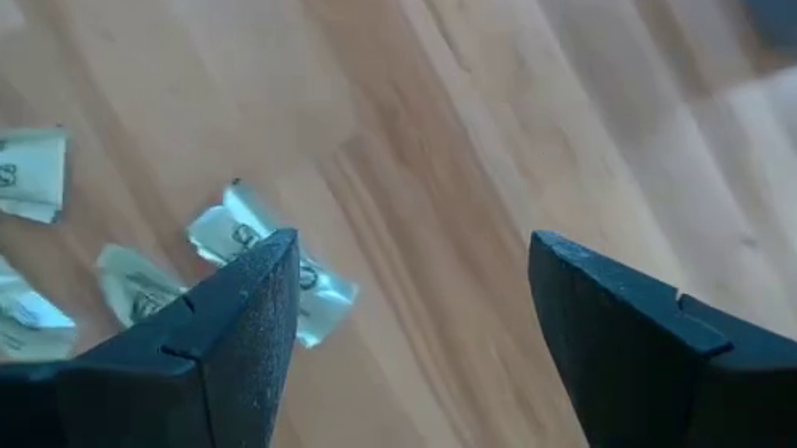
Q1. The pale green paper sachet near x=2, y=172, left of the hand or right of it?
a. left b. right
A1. a

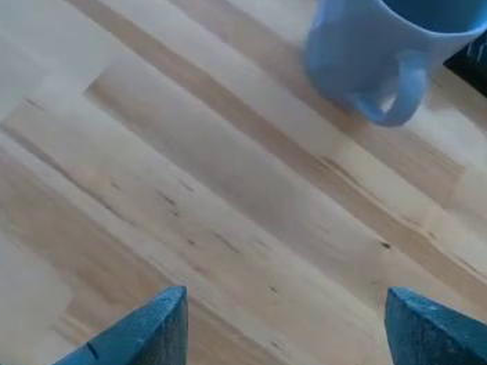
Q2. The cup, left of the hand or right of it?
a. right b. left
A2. a

